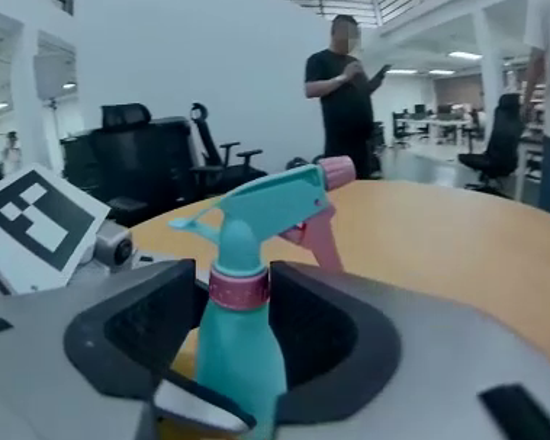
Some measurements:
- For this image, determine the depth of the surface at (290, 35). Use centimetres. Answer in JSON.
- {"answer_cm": 211.0}
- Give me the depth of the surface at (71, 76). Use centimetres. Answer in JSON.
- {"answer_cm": 163.8}
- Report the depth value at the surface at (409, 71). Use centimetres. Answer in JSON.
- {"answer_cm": 415.1}
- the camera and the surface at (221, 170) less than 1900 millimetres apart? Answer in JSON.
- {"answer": true}
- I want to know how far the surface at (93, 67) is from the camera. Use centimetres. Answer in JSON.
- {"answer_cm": 163.0}
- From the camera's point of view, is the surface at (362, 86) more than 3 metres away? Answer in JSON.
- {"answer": false}
